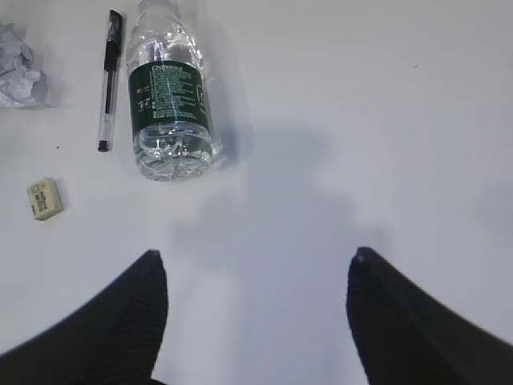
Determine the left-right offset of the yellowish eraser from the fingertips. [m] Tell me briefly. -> My estimate is 0.181 metres left.
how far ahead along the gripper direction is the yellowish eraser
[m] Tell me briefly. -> Looks like 0.217 metres.
